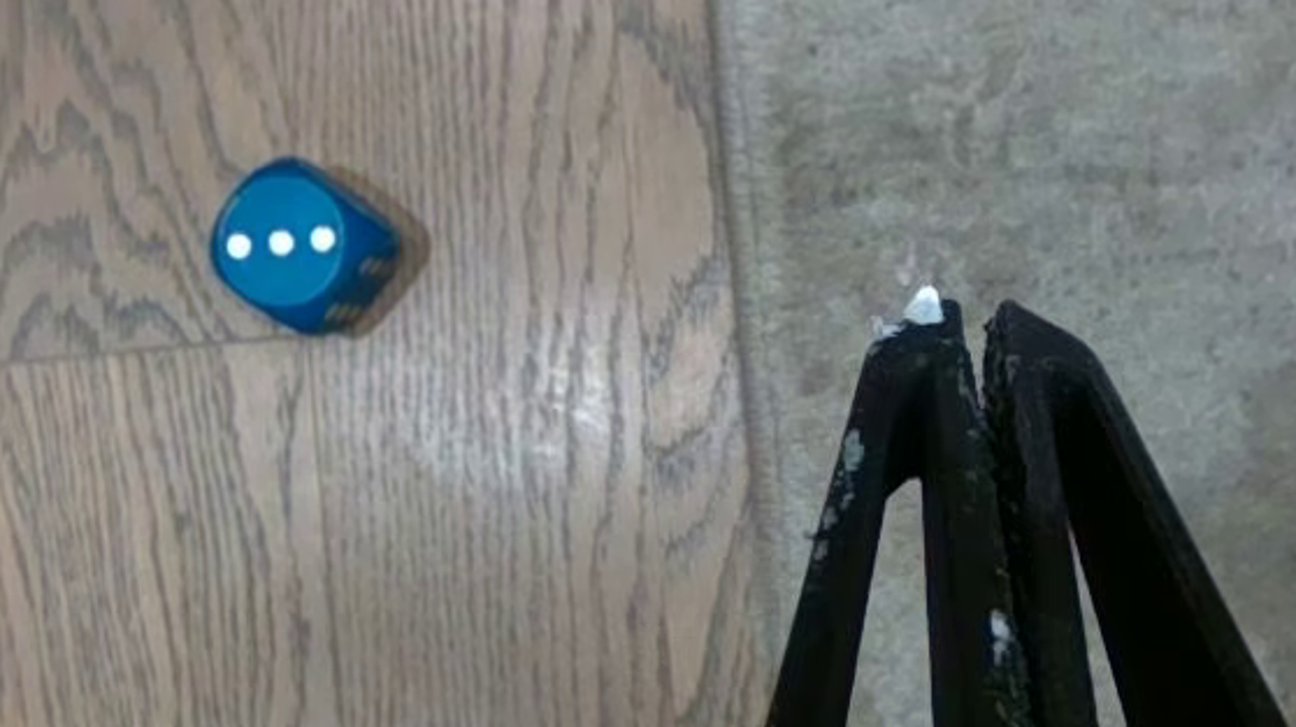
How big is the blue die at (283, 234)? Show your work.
Physical span ~ 5.8 cm
Opposite edges: (233, 194), (370, 303)
Span in the image = sqrt((370 - 233)**2 + (303 - 194)**2) = 175 px
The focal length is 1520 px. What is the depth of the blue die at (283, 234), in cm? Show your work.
Depth = focal length * physical span / span in the image = 1520 * 5.8 / 175 = 50.4 cm
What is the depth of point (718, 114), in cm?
56.7
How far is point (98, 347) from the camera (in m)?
0.573
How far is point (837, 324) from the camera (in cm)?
56.2
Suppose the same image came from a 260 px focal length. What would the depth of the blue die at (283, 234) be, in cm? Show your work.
Depth = focal length * physical span / span in the image = 260 * 5.8 / 175 = 8.6 cm
